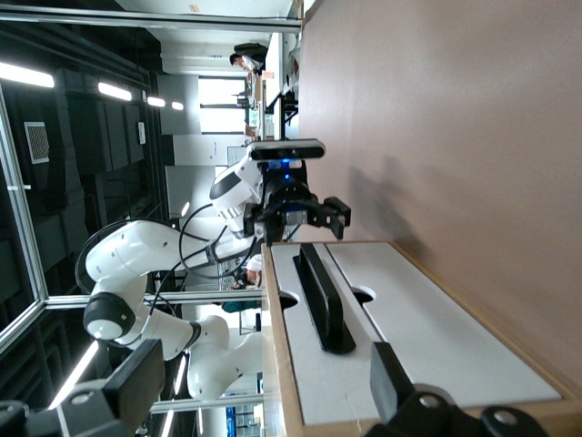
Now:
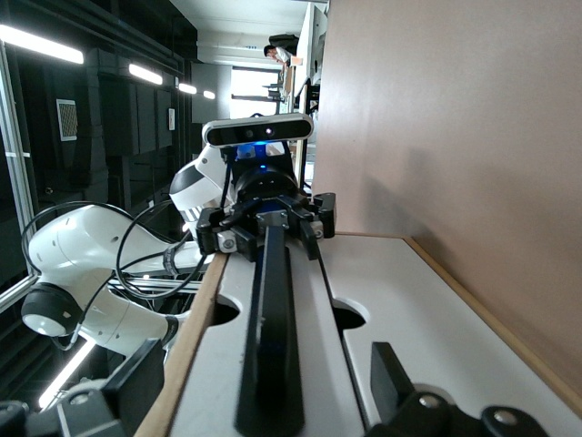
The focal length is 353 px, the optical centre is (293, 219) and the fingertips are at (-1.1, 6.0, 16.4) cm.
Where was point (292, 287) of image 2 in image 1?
[328, 275]
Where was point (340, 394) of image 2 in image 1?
[369, 334]
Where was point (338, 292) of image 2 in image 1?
[353, 282]
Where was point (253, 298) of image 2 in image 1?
[304, 289]
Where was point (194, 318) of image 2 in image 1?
[273, 304]
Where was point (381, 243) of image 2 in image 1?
[373, 246]
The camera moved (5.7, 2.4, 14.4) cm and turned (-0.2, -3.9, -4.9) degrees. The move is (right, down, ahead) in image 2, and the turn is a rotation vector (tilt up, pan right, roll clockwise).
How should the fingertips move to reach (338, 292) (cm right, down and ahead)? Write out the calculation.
In image 1: (353, 282)
Lens distortion: small
With the camera's turn undone = (353, 282) rotated by (0.2, 3.9, 4.9) degrees = (372, 288)
Shift in x = 372 - 338 = 34 px
Pixels from centre = 372 - 293 = 79 px
Depth = (focal length * move right - pixels from centre * move ahead) / shift = (353 * 5.7 - 79 * 14.4) / 34 = (2012.1 - 1137.6) / 34 = 874.5 / 34 = 25.7 cm
Right of the camera = (x - centre x) * depth / focal length = (338 - 293) * 25.7 / 353 = 3.3 cm
Down from the camera = (y - centre y) * depth / focal length = (292 - 219) * 25.7 / 353 = 5.3 cm
From the fingertips = (right, down, depth) - fingertips = (3.3, 5.3, 25.7) - (-1.1, 6.0, 16.4) = (4.4, -0.7, 9.3) cm
Would closing now pinch that exact spot? no
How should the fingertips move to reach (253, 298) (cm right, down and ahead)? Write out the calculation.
In image 1: (304, 289)
Lens distortion: small
With the camera's turn undone = (304, 289) rotated by (0.2, 3.9, 4.9) degrees = (322, 290)
Shift in x = 322 - 253 = 69 px
Pixels from centre = 322 - 293 = 29 px
Depth = (focal length * move right - pixels from centre * move ahead) / shift = (353 * 5.7 - 29 * 14.4) / 69 = (2012.1 - 417.6) / 69 = 1594.5 / 69 = 23.1 cm
Right of the camera = (x - centre x) * depth / focal length = (253 - 293) * 23.1 / 353 = -2.6 cm
Down from the camera = (y - centre y) * depth / focal length = (298 - 219) * 23.1 / 353 = 5.2 cm
From the fingertips = (right, down, depth) - fingertips = (-2.6, 5.2, 23.1) - (-1.1, 6.0, 16.4) = (-1.5, -0.8, 6.7) cm
Would closing now pinch that exact spot? no
